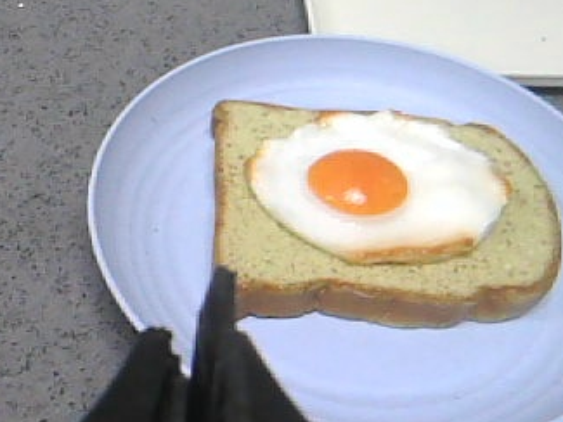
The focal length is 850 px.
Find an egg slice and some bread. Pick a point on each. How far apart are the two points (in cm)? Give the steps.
Egg slice: at (380, 187), depth ≈ 34.4 cm
Bread: at (288, 277), depth ≈ 32.6 cm
Gap across the image ≈ 5.2 cm
Depth gap = 34.4 − 32.6 = 1.8 cm
Straight-line distance = √(gap across the image² + depth gap²) = √(5.2² + 1.8²) = 5.5 cm
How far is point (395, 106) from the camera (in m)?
0.419
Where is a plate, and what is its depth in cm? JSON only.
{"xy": [468, 390], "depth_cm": 31.9}
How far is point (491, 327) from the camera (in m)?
0.339
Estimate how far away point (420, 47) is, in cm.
42.0
